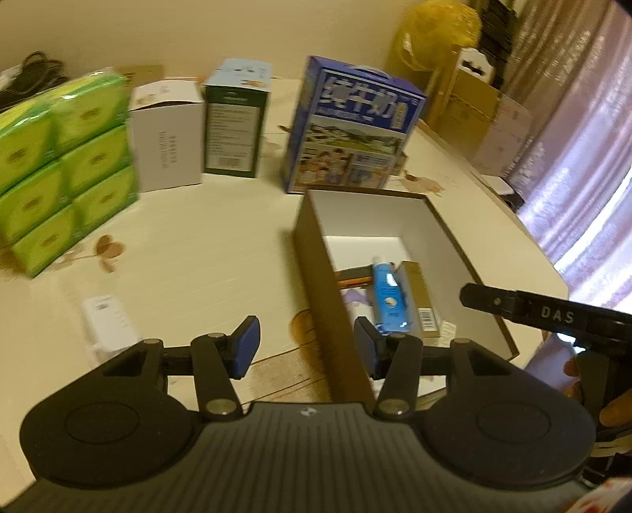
Estimate how far the tan flat box near (420, 300) lies from the surface at (240, 110) in the physical scene. Answer in a sentence.

The segment joining the surface at (240, 110) and the tan flat box near (420, 300) has a length of 464mm.

I want to know how far the green-and-white box near (236, 118) is from the blue tube near (389, 297). Answer in a sentence.

distance from the green-and-white box near (236, 118) to the blue tube near (389, 297) is roughly 430mm

How far away does the blue milk carton near (351, 130) sit from the point where this was shot? Answer in a sentence.

The range from the camera to the blue milk carton near (351, 130) is 526mm.

Judging from the image, how far is the blue milk carton near (351, 130) from the surface at (494, 61)? Answer in a sentence.

The straight-line distance between the blue milk carton near (351, 130) and the surface at (494, 61) is 1642mm.

In terms of distance from the camera, does the green-and-white box near (236, 118) exceed the small white box near (108, 321)?

Yes

Say how much deeper the surface at (480, 182) sits than the tan flat box near (420, 300). Answer in a sentence.

The depth of the surface at (480, 182) minus the depth of the tan flat box near (420, 300) comes out to 561mm.

